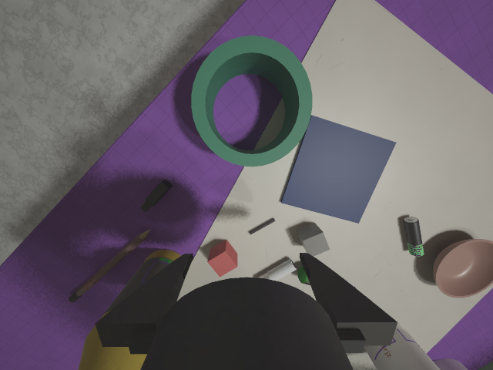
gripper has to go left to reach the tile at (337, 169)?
No.

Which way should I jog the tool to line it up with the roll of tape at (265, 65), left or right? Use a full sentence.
The lateral correction needed for the roll of tape at (265, 65) is to the right.

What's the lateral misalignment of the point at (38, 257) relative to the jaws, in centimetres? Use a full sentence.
Taken left-right from the claw, the point at (38, 257) is located 25.7 cm to the left.

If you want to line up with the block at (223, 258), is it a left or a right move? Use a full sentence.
To line up with the block at (223, 258), the gripper must shift left.

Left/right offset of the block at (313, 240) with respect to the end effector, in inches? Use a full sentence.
The TCP must translate sideways to align with the block at (313, 240), by 3.0 in to the right.

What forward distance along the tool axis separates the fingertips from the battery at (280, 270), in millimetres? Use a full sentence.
The axial distance from the jaws to the battery at (280, 270) is 59 mm.

